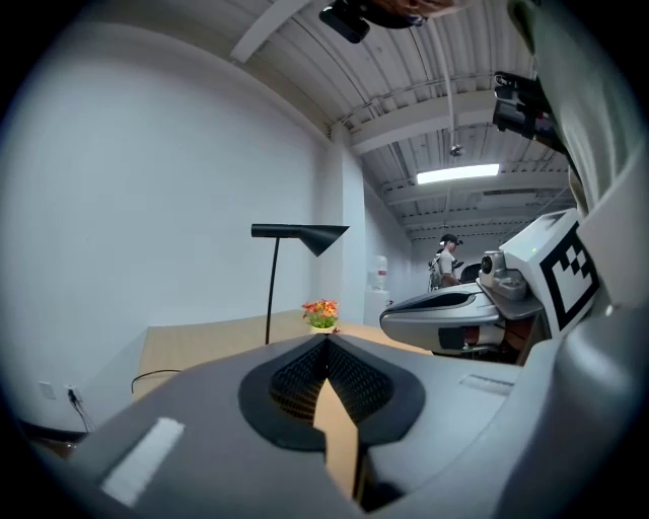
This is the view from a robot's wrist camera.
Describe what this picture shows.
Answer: A fisheye view from a gripper shows a wooden table with a black lamp and a small pot of colorful flowers against a white wall, with robotic equipment and a person in the background on the right.
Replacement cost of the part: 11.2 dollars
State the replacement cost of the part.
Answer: 11.2 dollars
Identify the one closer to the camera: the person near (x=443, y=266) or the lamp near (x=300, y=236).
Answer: lamp
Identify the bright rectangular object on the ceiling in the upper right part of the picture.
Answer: It is a ceiling light that is switched on.
